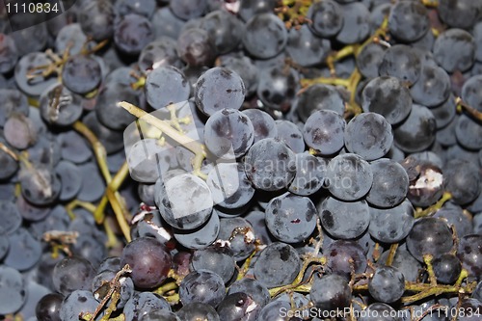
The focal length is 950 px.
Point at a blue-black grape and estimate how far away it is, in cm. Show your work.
Position in the image: (270, 165)
Endpoints: (257, 142), (282, 187)
Apparent size = sqrt((282 - 257)^2 + (187 - 142)^2) = 51 px
Actual size ≈ 1.5 cm
Distance = focal length * actual size / apparent size = 950 * 1.5 / 51 = 27.9 cm
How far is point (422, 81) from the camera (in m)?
0.319
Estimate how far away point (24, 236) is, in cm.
34.1
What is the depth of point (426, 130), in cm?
31.3
